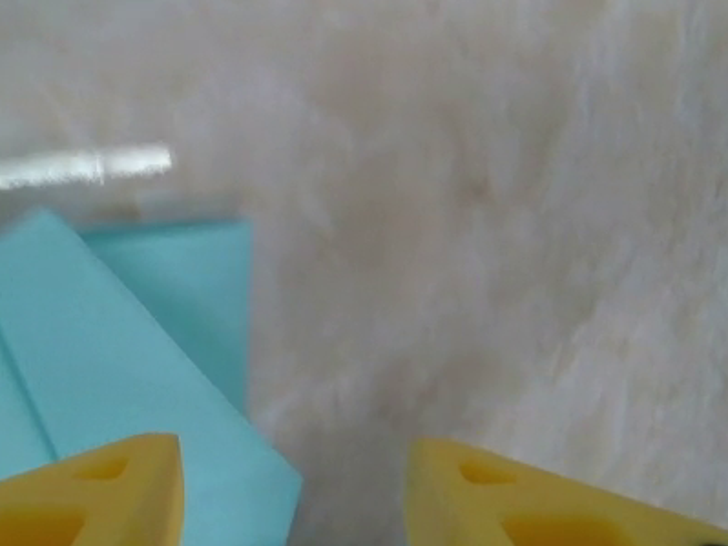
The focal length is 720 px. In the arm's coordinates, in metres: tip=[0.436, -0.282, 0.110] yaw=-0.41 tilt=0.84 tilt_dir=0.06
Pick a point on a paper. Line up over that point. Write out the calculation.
Paper: at (84, 347)
Spot straight below the gripper: (7, 327)
Offset right in the image ≈ 0.018 m
Offset up in the image ≈ -0.009 m
Image right, in the arm's axes = (cos(yaw), sin(yaw)) = (cos(-0.41), sin(-0.41)) = (0.917, -0.399)
Image up, in the arm's axes = (-sin(yaw), cos(yaw)) = (0.399, 0.917)
Move = offset right × image right + offset up × image up = 0.018 × (0.917, -0.399) + (-0.009) × (0.399, 0.917) = (0.013, -0.015) m
Goal = tip + move = (0.436, -0.282) + (0.013, -0.015) = (0.449, -0.297) m
Length of the move = √(0.013² + (-0.015)²) = 0.01985 m
Lined up already (within 0.02 m)? 0.01985 < 0.02, so yes
